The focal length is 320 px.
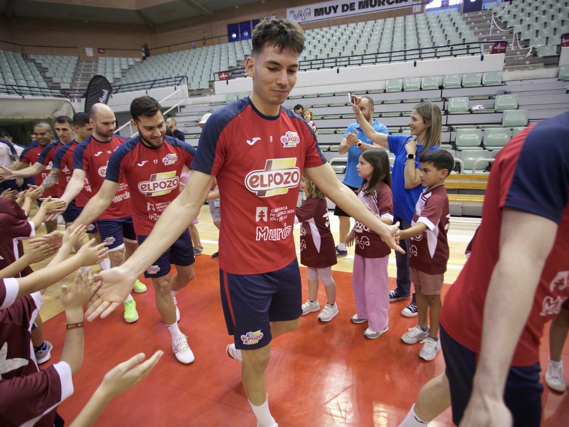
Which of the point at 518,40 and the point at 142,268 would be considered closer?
the point at 142,268

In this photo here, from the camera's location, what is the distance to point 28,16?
55.0 feet

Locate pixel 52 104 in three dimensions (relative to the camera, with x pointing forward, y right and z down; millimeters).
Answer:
(12018, -8915, -4194)

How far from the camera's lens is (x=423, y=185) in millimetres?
2933

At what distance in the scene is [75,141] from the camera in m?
3.73

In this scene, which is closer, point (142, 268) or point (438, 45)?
point (142, 268)

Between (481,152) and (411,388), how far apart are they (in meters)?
6.71

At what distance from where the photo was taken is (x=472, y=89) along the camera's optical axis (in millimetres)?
9497

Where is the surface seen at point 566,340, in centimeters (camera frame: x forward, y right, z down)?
(256, 225, 102)

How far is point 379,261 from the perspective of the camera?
259cm

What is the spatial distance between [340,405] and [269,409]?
47cm

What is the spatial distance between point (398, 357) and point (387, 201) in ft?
4.08

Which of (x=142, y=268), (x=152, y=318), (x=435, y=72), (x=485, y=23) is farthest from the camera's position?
(x=485, y=23)

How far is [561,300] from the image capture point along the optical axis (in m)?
0.95

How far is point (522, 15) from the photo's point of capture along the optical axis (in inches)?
513

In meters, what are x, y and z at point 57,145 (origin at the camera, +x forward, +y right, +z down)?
(4.21, -3.07, -0.91)

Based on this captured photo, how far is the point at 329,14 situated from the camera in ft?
52.9

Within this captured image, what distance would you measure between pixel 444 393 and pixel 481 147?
317 inches

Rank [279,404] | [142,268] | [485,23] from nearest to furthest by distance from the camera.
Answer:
[142,268] → [279,404] → [485,23]

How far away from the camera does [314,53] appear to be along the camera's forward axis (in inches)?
569

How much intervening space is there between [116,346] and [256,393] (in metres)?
1.78

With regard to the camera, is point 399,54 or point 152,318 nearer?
point 152,318

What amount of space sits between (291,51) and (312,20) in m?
18.0
